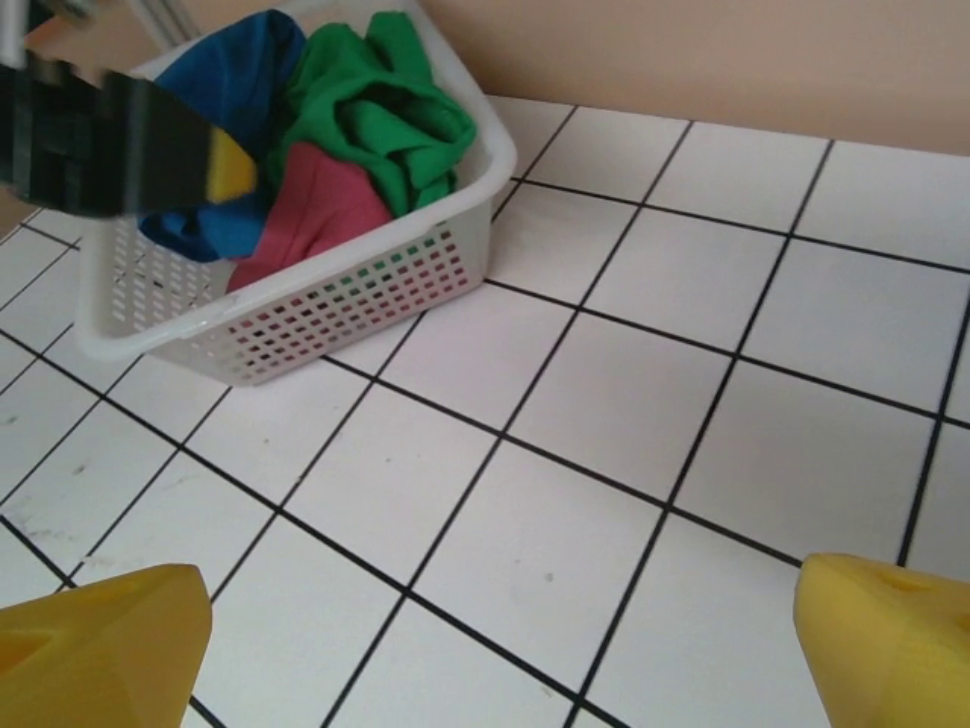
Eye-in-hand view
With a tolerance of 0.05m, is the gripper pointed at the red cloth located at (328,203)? nope
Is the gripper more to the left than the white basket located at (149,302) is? nope
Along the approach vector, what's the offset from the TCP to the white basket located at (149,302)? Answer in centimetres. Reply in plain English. The forward distance from the fingertips along the gripper's pointing direction to the white basket located at (149,302) is 29.1cm.
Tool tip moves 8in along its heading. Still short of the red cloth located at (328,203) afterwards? yep
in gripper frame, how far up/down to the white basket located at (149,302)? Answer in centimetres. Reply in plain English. The TCP, moving up or down in the gripper frame to center on the white basket located at (149,302), needs to go 5.9cm down.
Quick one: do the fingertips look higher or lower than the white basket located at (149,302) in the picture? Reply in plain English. The fingertips are lower in the picture.
